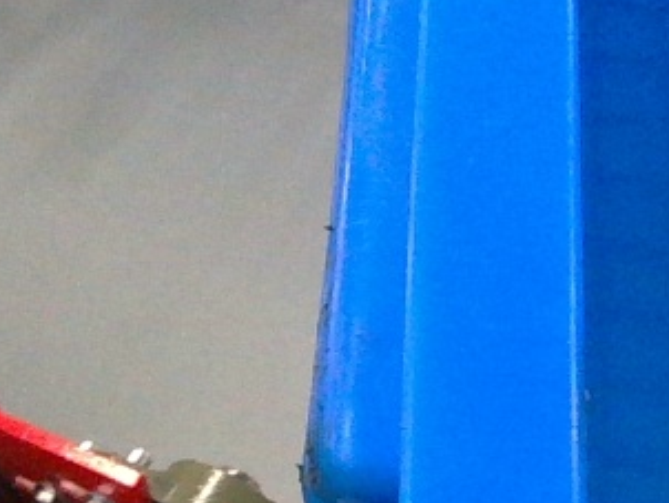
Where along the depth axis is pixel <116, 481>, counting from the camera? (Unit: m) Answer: about 0.367 metres
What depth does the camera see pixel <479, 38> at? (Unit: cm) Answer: about 8.3 centimetres
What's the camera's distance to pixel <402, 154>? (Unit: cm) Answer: about 8.6 centimetres
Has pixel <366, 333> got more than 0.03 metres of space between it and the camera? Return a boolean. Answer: true
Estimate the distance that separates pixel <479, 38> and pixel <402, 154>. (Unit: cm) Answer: about 1.2 centimetres
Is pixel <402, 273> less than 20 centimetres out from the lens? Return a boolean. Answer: true
